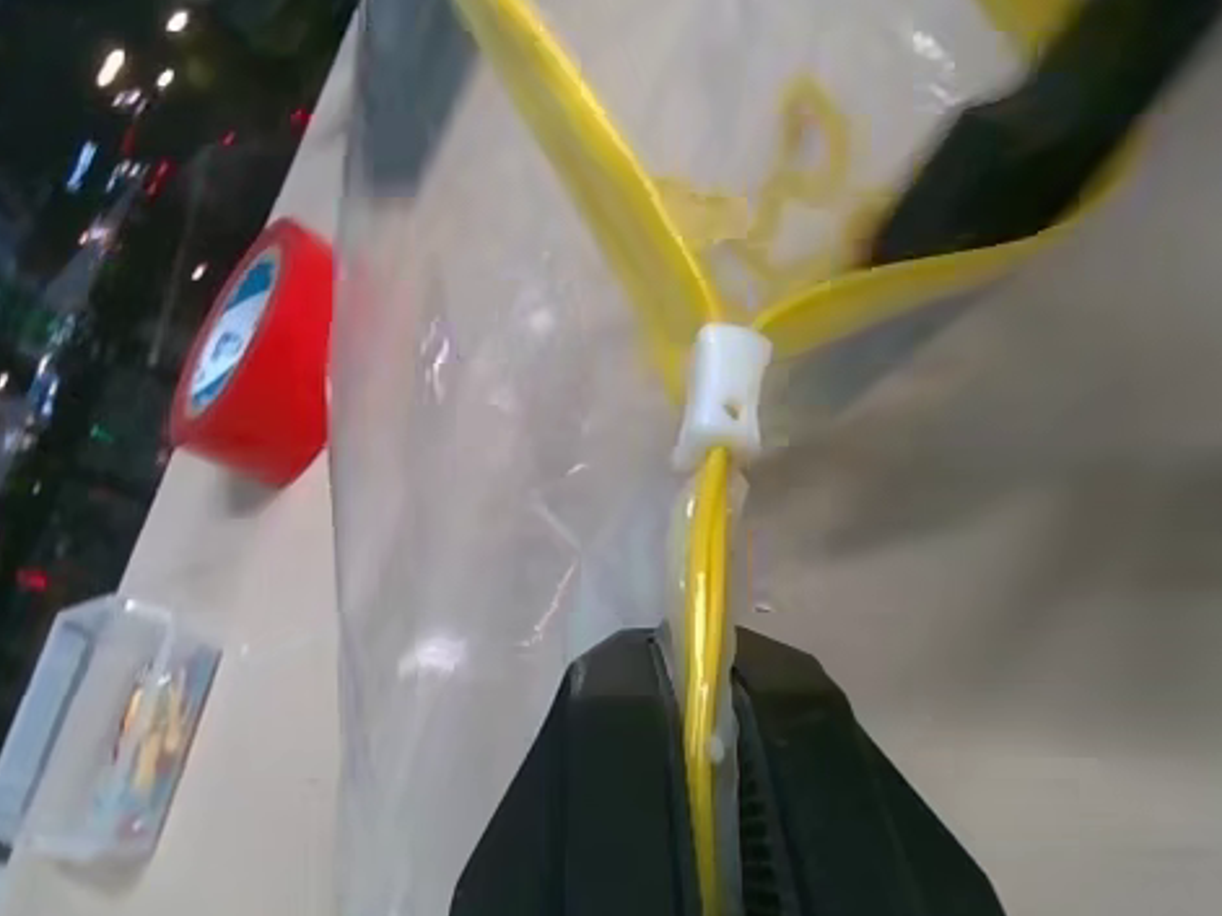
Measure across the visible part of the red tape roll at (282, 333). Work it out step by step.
True size: about 9.9 cm
Edge pixels: (230, 465), (320, 239)
Size in the image = sqrt((320 - 230)^2 + (465 - 239)^2) = 243 px
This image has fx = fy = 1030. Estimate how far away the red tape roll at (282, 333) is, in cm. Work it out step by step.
Depth = focal length * true size / size in the image = 1030 * 9.9 / 243 = 42.0 cm
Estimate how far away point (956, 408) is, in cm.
16.9
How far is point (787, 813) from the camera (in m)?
0.068
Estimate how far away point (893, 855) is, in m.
0.066
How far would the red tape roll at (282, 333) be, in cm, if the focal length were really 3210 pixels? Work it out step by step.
Depth = focal length * true size / size in the image = 3210 * 9.9 / 243 = 130.8 cm
